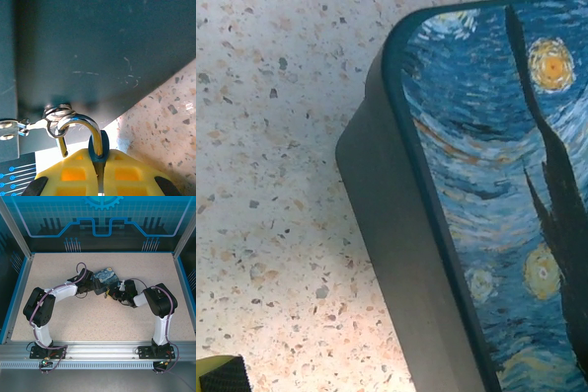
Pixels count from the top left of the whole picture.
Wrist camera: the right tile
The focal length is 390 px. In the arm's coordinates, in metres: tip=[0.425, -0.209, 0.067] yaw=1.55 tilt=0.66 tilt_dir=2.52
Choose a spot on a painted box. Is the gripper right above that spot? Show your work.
Painted box: pixel (568, 198)
Where the gripper would land: (366, 335)
Offset right in the picture ≈ 0.030 m
Offset up in the picture ≈ 0.044 m
Picture right, in the arm's axes = (cos(yaw), sin(yaw)) = (cos(1.55), sin(1.55)) = (0.021, 1.000)
Picture up, in the arm's axes = (-sin(yaw), cos(yaw)) = (-1.000, 0.021)
Move = offset right * picture right + offset up * picture up = 0.030 * (0.021, 1.000) + 0.044 * (-1.000, 0.021) = (-0.043, 0.031) m
Goal = tip + move = (0.425, -0.209) + (-0.043, 0.031) = (0.382, -0.178) m
Distance to move = sqrt((-0.043)^2 + 0.031^2) = 0.053 m
Lined up (within 0.02 m)? 0.053 >= 0.02, so no
